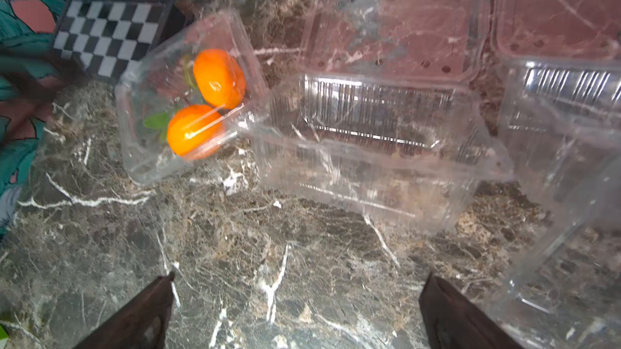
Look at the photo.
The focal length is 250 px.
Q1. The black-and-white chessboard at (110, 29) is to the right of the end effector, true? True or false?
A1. false

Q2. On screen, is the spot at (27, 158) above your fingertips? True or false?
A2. true

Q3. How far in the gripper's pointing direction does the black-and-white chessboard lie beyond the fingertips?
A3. 343 mm

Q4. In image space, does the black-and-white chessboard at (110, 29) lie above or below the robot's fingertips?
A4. above

